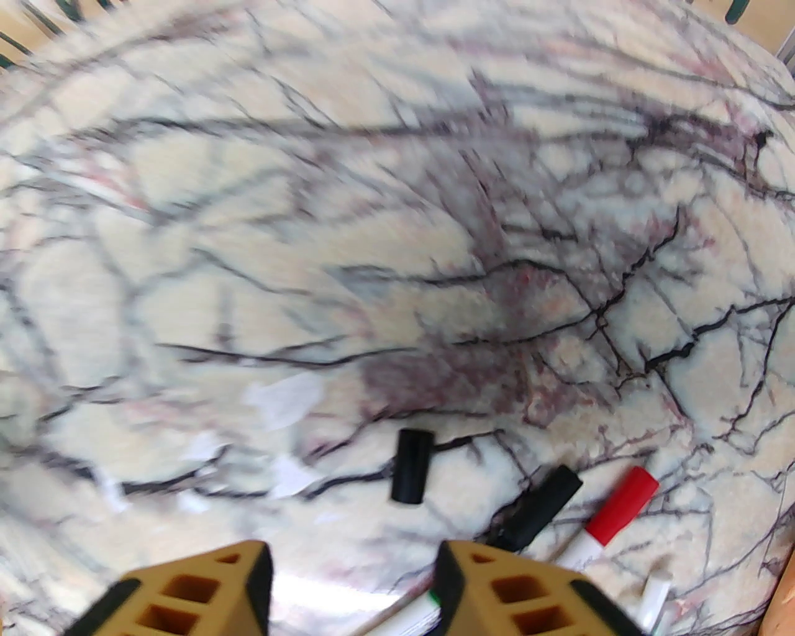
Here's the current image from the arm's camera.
Tell me how far the end effector's fingertips are from the black pen cap at [556, 491]. (Unit: centimetres) Return JSON.
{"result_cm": 10.0}

Compared with the jaws, is the red pen cap at [636, 491] on the left or the right? Return JSON.
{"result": "right"}

How far to go forward till I'm level with the red pen cap at [636, 491] (centimetres)? Return JSON.
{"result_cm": 3.2}

